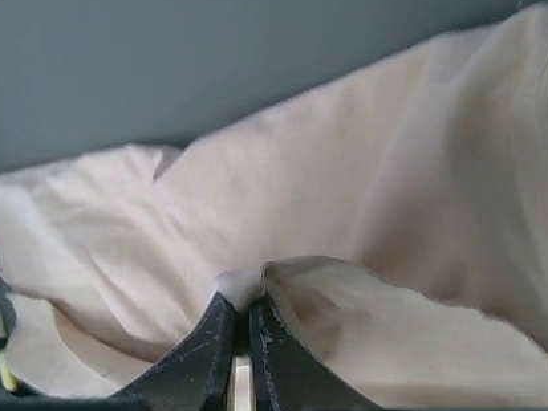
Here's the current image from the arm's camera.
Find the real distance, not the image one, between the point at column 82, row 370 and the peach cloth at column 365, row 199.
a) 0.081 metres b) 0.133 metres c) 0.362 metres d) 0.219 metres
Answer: c)
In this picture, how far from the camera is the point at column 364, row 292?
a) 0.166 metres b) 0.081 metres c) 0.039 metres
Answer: a)
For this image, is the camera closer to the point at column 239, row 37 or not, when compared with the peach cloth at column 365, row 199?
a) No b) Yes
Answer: a)
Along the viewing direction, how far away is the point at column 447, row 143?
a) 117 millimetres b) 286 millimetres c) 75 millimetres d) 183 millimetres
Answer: d)
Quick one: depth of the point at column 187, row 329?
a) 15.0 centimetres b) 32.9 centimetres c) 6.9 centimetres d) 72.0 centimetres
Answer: b)
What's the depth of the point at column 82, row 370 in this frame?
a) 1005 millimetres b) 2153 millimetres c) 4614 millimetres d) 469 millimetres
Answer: d)
